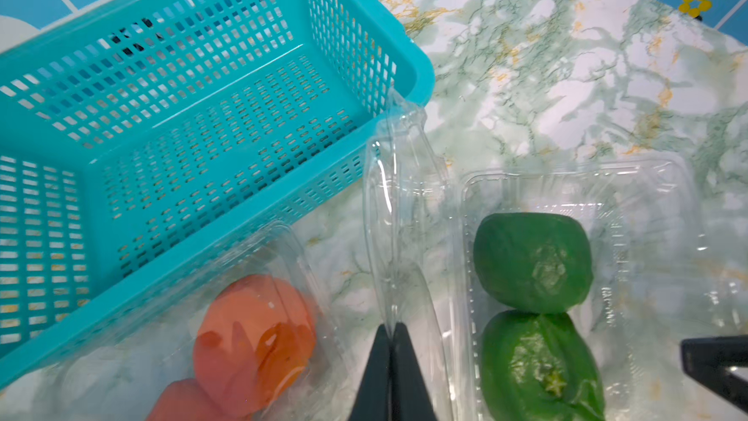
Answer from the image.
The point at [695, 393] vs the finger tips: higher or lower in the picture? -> Lower.
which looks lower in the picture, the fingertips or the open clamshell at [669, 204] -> The fingertips.
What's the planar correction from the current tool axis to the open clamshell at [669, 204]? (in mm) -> 245 mm to the right / 43 mm down.
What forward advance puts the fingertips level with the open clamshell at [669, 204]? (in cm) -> Around 14.7 cm.
